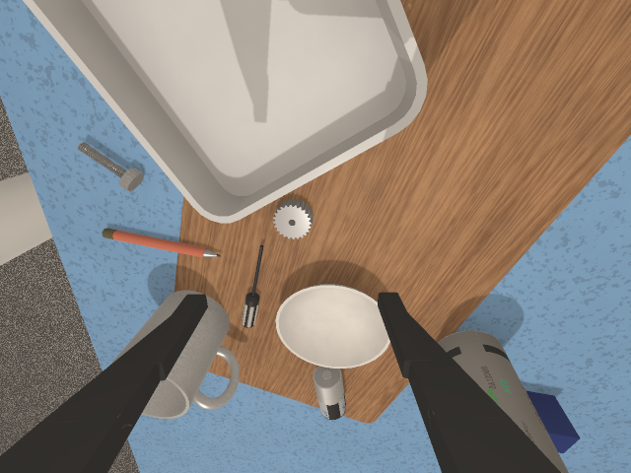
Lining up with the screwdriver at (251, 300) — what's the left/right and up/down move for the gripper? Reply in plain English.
Go 5.3 cm left and 9.2 cm down.

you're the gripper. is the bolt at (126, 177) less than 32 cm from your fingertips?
Yes.

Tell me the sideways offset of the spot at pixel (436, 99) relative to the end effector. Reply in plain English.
Roughly 9.2 cm right.

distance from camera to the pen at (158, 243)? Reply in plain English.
27.4 cm.

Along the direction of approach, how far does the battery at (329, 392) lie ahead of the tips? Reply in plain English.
That'd be 12.7 cm.

